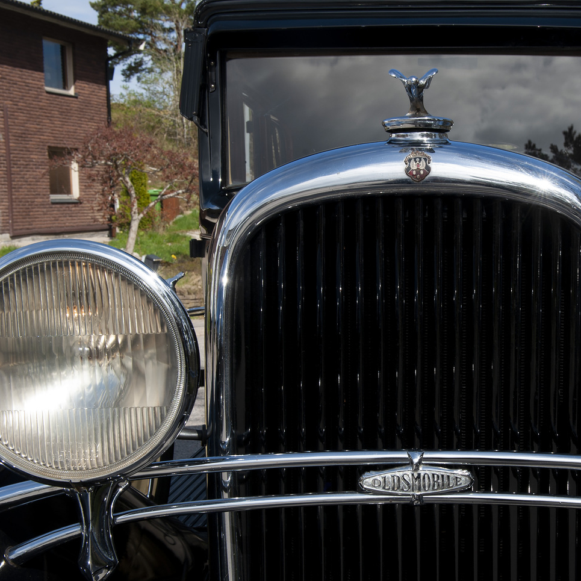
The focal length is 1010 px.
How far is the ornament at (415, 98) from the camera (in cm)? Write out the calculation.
Opposite edges: (382, 122), (453, 122)
Physical span ~ 9.4 cm
Span in pixels = 453 - 382 = 71 px
Distance from the camera = focal length * physical span / span in pixels = 1010 * 9.4 / 71 = 133.7 cm
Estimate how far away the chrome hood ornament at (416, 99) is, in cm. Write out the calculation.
Opposite edges: (382, 122), (453, 122)
Physical span ~ 9.4 cm
Span in pixels = 453 - 382 = 71 px
Distance from the camera = focal length * physical span / span in pixels = 1010 * 9.4 / 71 = 133.7 cm
